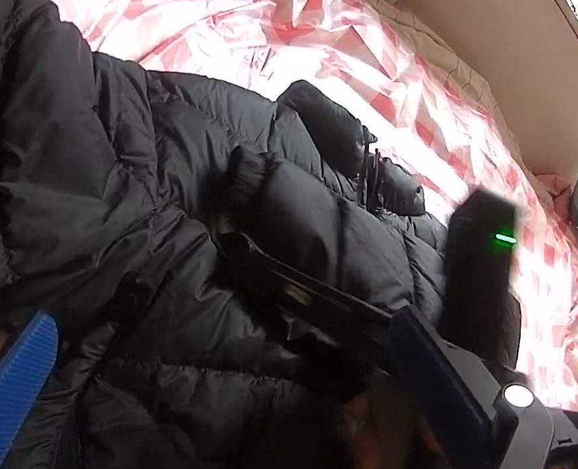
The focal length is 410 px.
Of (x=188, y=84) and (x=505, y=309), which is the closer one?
(x=505, y=309)

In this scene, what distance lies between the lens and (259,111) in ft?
1.196

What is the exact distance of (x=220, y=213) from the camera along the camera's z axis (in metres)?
0.258

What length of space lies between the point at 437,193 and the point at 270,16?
358 millimetres

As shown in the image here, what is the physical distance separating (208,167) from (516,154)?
3.452ft

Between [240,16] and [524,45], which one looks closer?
[240,16]

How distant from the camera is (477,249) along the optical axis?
0.142m

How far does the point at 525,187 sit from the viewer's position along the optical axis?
2.909 feet

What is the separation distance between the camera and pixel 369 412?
0.515 feet

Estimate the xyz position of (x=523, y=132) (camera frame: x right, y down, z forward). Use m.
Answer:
(0.730, -0.286, 1.082)

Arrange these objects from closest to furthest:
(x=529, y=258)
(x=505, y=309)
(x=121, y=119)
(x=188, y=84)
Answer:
(x=505, y=309)
(x=121, y=119)
(x=188, y=84)
(x=529, y=258)

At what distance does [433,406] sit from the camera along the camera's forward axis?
8.6 centimetres

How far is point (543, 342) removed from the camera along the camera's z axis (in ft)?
2.299

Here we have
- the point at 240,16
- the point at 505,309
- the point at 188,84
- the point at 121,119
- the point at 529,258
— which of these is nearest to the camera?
the point at 505,309

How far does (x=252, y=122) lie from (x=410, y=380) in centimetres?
29.5

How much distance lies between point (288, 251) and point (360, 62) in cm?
44.0

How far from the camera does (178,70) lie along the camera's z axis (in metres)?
0.324

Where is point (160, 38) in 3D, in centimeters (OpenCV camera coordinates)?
(-10.6, -16.7, 30.9)

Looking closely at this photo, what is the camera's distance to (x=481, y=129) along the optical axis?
824 millimetres

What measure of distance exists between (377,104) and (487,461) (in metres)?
0.567

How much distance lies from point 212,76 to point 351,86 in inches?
9.84

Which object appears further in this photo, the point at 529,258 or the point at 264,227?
the point at 529,258

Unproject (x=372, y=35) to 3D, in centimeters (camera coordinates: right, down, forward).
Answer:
(14.8, -32.2, 61.4)
